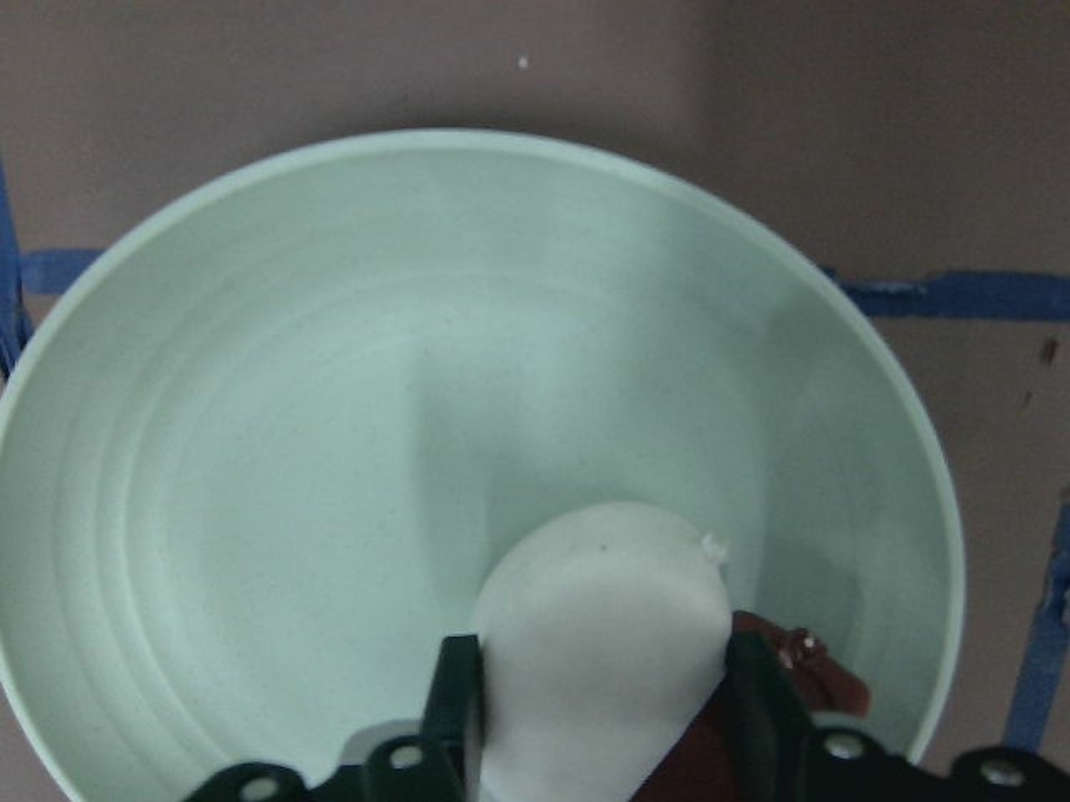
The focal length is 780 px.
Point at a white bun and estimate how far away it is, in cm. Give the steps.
Position in the image: (602, 652)
Edges: (484, 651), (724, 651)
Size in the image = 724 − 484 = 240 px
Physical size ≈ 4.6 cm
Depth = focal length × physical size ÷ size in the image = 780 × 4.6 ÷ 240 = 14.9 cm
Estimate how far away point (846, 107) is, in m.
0.149
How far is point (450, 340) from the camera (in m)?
0.161
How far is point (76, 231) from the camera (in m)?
0.161
